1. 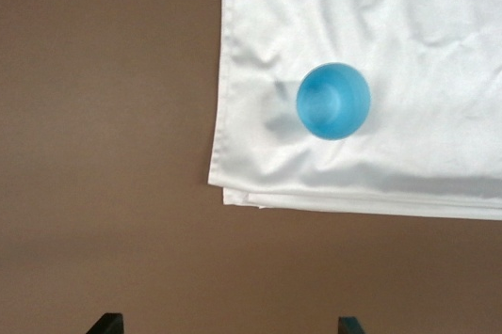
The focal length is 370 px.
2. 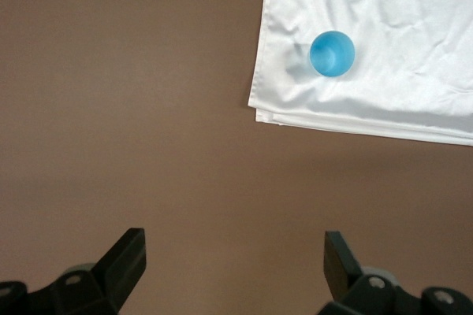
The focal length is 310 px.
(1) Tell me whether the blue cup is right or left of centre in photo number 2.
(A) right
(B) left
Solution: (A)
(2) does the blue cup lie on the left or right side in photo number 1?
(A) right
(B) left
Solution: (A)
